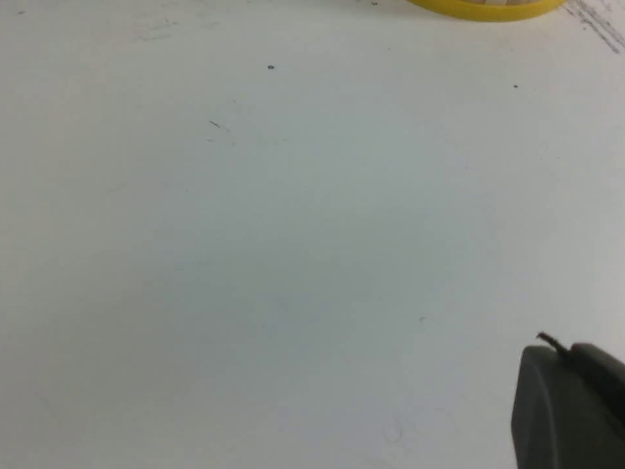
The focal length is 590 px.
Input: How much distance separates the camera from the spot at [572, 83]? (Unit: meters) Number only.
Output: 0.438
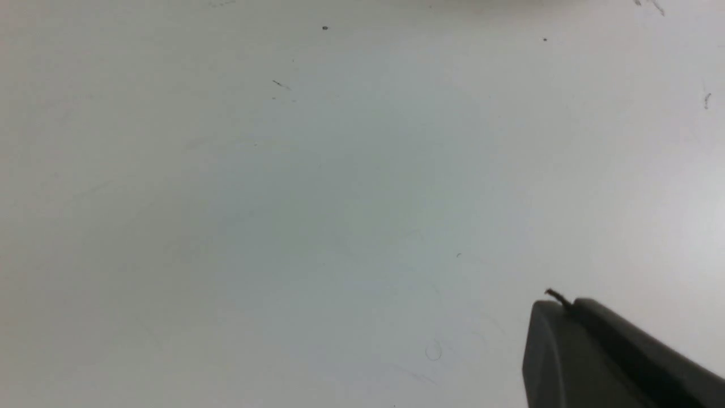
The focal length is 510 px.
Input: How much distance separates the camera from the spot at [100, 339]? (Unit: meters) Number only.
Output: 0.300
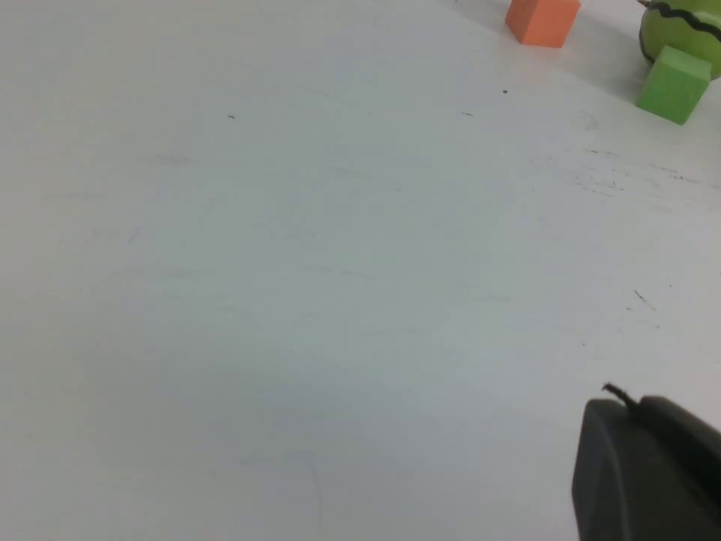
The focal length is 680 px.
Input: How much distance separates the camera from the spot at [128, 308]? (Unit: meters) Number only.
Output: 0.251
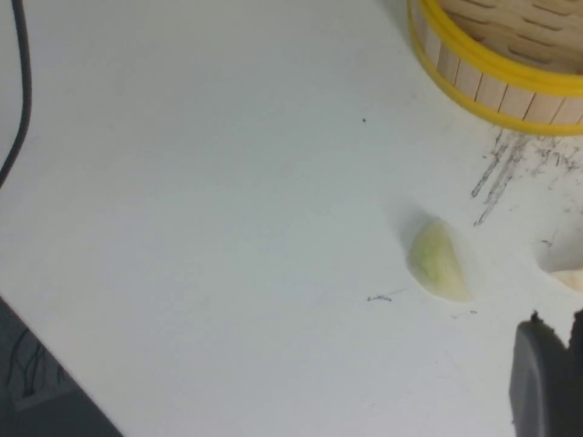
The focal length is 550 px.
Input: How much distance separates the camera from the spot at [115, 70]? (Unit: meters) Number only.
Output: 0.480
